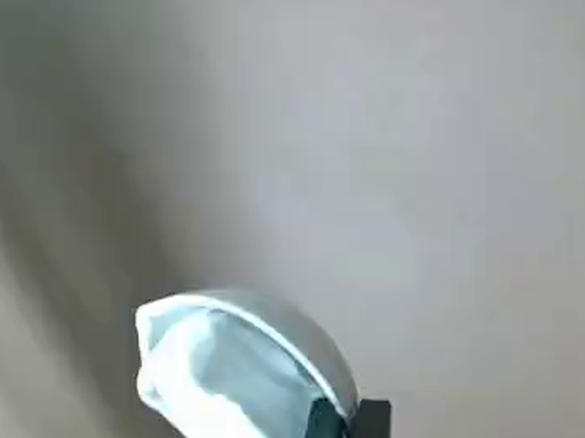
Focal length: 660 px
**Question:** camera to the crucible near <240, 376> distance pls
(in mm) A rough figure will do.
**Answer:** It's roughly 162 mm from the lens.

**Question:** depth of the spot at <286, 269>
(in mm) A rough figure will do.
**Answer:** About 405 mm.

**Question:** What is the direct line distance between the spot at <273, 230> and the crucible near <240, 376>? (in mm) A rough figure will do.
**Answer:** Looks like 235 mm.

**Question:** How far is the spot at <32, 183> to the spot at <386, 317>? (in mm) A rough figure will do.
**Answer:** approx 268 mm

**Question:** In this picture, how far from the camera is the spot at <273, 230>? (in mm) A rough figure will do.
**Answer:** The depth is 395 mm.

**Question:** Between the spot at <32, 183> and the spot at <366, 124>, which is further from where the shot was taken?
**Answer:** The spot at <32, 183> is farther.

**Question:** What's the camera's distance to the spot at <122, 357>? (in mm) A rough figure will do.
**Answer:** 534 mm.

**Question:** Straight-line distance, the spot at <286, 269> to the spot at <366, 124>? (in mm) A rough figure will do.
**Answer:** That's roughly 116 mm.

